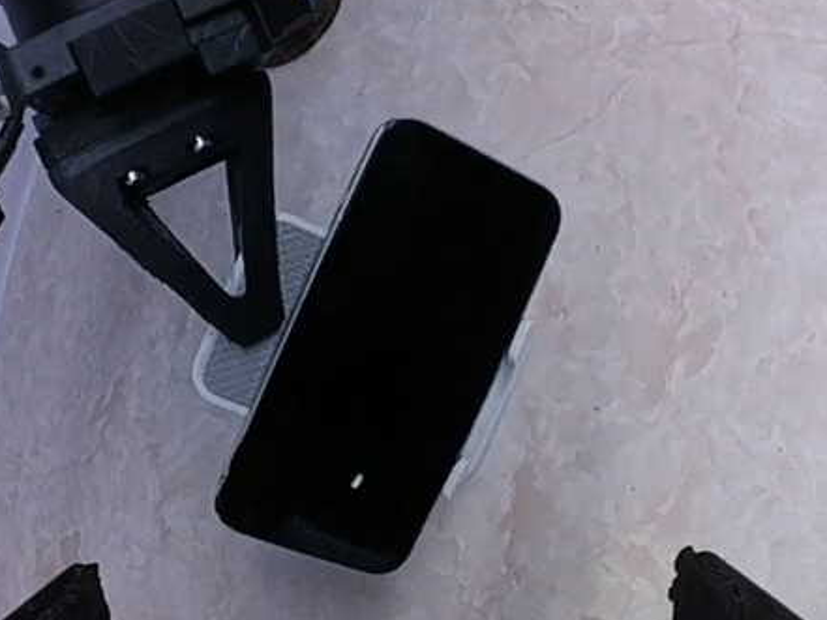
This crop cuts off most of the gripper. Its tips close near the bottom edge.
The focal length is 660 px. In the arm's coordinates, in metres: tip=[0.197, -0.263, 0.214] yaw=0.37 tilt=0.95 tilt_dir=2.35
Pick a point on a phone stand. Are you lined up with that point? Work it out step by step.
Phone stand: pixel (227, 369)
Going straight down, the gripper lands at: (619, 543)
Gap right in the picture ≈ -0.091 m
Gap up in the picture ≈ 0.062 m
Picture right, in the arm's axes = (cos(yaw), sin(yaw)) = (cos(0.37), sin(0.37)) = (0.932, 0.362)
Picture up, in the arm's axes = (-sin(yaw), cos(yaw)) = (-0.362, 0.932)
Move = gap right × picture right + gap up × picture up = -0.091 × (0.932, 0.362) + 0.062 × (-0.362, 0.932) = (-0.107, 0.025) m
Goal = tip + move = (0.197, -0.263) + (-0.107, 0.025) = (0.090, -0.238) m
Length of the move = √((-0.107)² + 0.025²) = 0.110 m
Lined up (within 0.02 m)? 0.110 ≥ 0.02, so no
